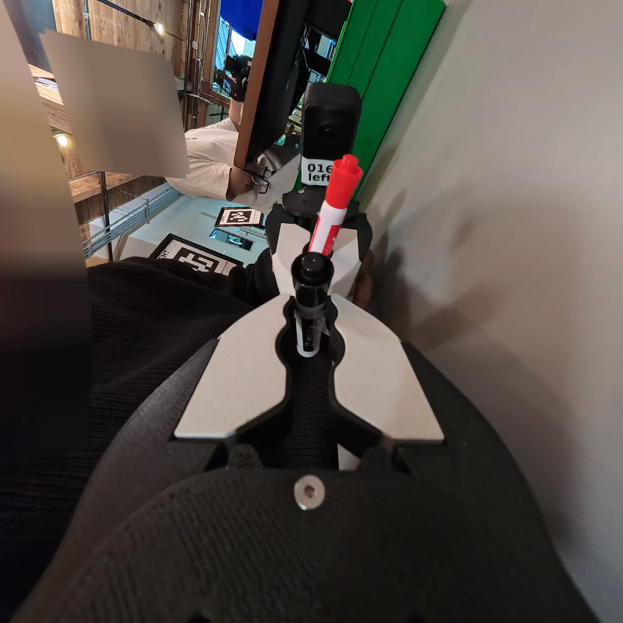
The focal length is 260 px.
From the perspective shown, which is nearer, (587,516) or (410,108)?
(587,516)

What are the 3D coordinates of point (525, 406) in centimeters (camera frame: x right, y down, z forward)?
(8.2, 3.6, 10.0)

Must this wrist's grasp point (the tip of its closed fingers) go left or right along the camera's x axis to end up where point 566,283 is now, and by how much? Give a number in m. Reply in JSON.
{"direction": "right", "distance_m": 0.097}

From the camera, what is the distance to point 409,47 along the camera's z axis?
0.32 meters

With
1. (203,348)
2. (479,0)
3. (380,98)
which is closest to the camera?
(203,348)

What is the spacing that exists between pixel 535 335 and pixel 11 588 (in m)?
0.32

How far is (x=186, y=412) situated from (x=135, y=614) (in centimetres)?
3.7

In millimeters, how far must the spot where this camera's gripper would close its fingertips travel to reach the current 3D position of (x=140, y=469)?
105

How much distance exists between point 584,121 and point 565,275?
7.1 cm

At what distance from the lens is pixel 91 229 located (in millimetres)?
3819

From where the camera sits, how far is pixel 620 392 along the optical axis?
0.254 feet

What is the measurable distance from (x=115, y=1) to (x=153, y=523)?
5.50m

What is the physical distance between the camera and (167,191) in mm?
4910

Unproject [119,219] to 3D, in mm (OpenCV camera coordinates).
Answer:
(-2750, -1325, 3751)

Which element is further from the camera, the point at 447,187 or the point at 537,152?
the point at 447,187

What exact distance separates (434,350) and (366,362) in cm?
8.8

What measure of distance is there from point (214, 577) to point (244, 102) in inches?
33.36

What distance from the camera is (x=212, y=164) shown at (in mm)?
1010

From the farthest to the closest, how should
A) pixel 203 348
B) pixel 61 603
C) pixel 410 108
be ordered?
pixel 410 108, pixel 203 348, pixel 61 603

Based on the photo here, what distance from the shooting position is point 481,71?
196 millimetres

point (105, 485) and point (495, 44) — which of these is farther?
point (495, 44)

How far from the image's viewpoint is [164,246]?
3.275 feet

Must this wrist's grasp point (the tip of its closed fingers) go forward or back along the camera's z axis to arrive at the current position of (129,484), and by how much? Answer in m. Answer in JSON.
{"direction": "back", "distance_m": 0.091}

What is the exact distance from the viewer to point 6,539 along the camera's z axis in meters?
0.17

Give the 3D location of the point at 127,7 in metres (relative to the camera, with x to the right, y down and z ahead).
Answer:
(-2.394, -3.943, 3.392)

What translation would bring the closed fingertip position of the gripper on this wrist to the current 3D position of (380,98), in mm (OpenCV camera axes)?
(93, -281, 207)

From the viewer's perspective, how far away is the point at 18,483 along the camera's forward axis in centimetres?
18.7
